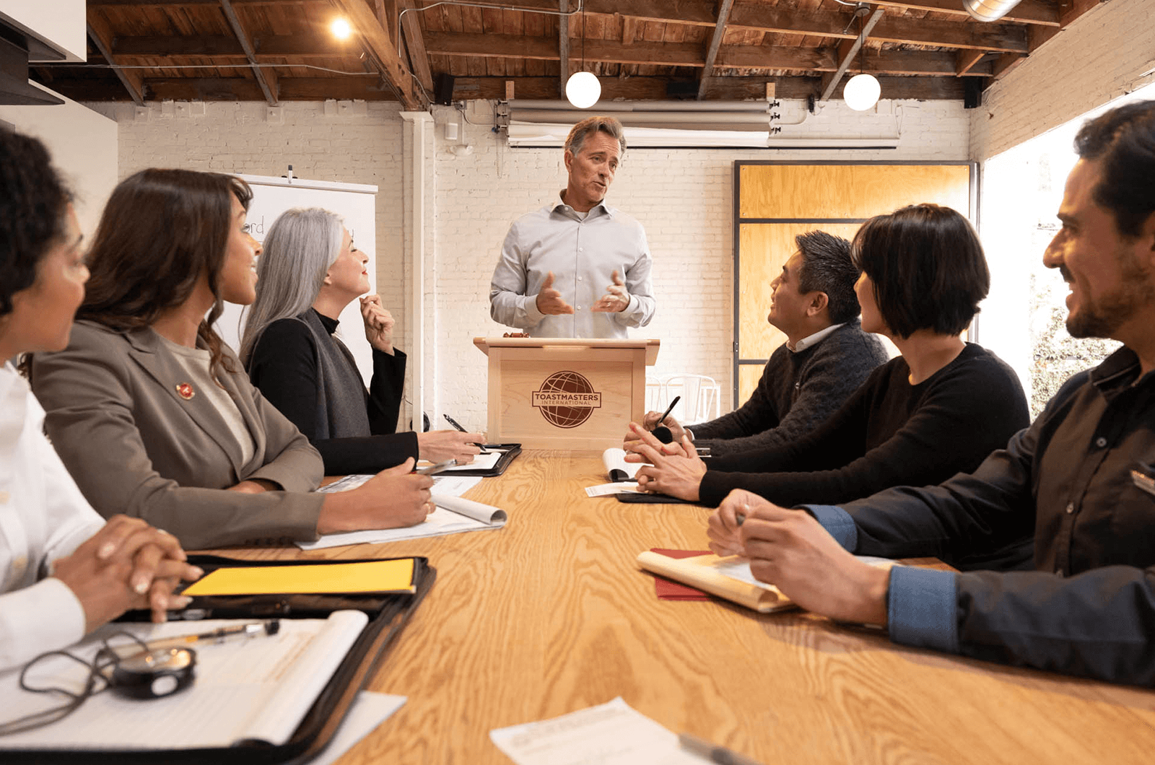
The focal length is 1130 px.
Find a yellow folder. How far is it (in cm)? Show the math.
Location: (311, 579)
Opposite edges: (182, 593), (413, 574)
Size in pixels = √((413 − 182)² + (593 − 574)²) = 232 px
True size ≈ 22.7 cm
Depth = focal length × true size ÷ size in pixels = 1130 × 22.7 ÷ 232 = 110.6 cm
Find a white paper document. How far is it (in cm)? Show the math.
Location: (431, 526)
Opposite edges: (299, 547), (502, 509)
Size in pixels = √((502 − 299)² + (547 − 509)²) = 207 px
True size ≈ 25.8 cm
Depth = focal length × true size ÷ size in pixels = 1130 × 25.8 ÷ 207 = 140.8 cm
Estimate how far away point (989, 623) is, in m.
0.98
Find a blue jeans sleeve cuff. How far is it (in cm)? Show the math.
Location: (923, 608)
Opposite edges: (906, 566), (940, 649)
Size in pixels = √((940 − 906)² + (649 − 566)²) = 90 px
True size ≈ 8.0 cm
Depth = focal length × true size ÷ size in pixels = 1130 × 8.0 ÷ 90 = 100.4 cm
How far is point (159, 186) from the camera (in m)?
1.52
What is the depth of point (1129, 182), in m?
1.16
